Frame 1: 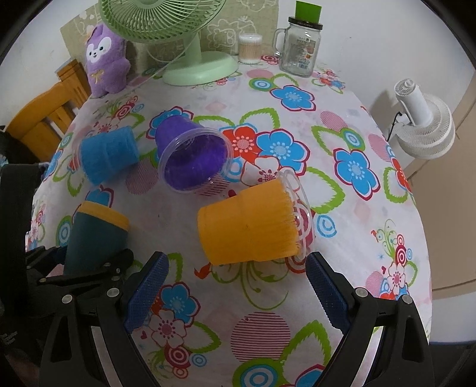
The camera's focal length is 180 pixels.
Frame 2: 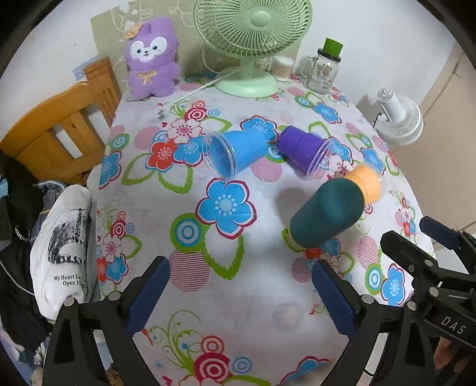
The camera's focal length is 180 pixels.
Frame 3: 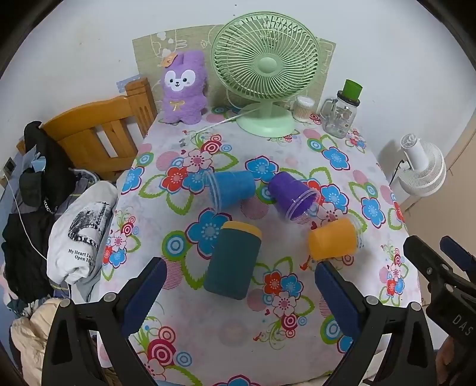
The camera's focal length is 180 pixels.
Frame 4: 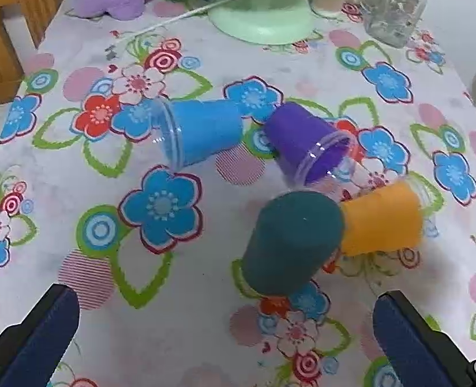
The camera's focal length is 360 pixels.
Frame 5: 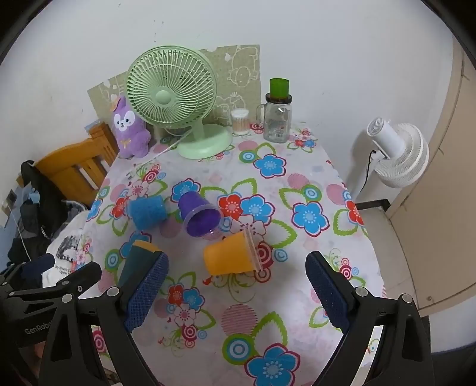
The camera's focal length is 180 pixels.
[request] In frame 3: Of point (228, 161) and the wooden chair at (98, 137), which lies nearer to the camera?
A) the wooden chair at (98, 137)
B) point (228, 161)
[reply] B)
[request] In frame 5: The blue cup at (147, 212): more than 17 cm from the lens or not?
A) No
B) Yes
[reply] B)
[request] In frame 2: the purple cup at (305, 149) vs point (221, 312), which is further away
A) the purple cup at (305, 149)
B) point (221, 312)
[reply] A)
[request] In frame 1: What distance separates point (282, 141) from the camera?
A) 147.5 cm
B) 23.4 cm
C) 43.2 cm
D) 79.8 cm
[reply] B)
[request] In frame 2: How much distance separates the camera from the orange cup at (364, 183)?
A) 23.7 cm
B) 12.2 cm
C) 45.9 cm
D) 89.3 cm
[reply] A)
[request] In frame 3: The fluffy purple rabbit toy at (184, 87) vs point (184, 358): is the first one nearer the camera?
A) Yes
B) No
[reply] B)
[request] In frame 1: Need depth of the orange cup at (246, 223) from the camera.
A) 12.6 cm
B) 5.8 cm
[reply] A)
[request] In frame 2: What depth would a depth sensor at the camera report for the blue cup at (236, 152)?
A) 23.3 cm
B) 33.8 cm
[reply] A)
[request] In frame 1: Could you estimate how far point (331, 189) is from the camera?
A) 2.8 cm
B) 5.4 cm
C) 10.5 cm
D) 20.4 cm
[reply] D)
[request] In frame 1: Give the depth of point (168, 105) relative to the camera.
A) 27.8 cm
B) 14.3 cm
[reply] A)
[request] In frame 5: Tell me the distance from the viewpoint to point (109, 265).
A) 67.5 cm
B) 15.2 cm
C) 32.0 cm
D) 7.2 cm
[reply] C)
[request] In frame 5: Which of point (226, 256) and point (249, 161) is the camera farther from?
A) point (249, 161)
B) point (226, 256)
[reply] A)
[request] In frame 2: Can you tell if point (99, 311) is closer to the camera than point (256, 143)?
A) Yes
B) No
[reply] A)
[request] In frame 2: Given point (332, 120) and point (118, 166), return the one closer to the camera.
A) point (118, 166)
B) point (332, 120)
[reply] A)
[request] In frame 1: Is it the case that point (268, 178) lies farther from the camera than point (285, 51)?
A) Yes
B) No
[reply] B)
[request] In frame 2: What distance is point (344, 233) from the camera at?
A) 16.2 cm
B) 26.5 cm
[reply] B)
